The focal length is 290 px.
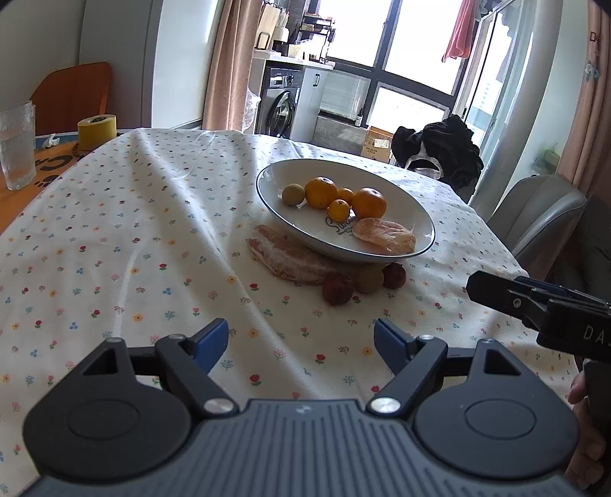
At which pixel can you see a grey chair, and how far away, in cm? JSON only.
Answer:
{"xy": [534, 208], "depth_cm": 88.5}

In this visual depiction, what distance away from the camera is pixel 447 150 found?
1081 mm

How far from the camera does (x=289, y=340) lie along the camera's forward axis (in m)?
0.196

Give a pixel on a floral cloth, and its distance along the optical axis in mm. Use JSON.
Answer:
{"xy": [152, 229], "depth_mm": 253}

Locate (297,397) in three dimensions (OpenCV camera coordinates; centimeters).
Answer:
(-0.3, 8.9, 16.3)

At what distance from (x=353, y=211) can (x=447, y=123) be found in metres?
1.163

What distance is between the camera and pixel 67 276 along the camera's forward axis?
0.597 feet

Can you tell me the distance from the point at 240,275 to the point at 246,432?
0.624ft

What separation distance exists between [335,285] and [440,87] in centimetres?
286.9

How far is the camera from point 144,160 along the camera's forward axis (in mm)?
349

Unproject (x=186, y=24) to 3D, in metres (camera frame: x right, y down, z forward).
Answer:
(-0.425, -0.845, 0.719)

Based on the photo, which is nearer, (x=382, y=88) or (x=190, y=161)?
(x=190, y=161)

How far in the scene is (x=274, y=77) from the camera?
1512 mm

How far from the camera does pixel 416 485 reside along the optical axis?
0.113 feet

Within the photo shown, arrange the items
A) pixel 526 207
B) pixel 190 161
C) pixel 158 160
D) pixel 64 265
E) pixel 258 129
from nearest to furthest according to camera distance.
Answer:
pixel 64 265
pixel 158 160
pixel 190 161
pixel 526 207
pixel 258 129

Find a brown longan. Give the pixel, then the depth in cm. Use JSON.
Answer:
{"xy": [293, 194], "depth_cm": 31.8}

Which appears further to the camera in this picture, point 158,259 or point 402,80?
point 402,80

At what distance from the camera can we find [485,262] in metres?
0.345

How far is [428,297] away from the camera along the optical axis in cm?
26.6

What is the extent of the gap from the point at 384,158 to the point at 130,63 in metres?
2.130

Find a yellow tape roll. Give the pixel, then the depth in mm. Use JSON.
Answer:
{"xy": [96, 130], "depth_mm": 371}

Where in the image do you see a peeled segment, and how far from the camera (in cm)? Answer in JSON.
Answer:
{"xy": [385, 236], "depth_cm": 28.1}
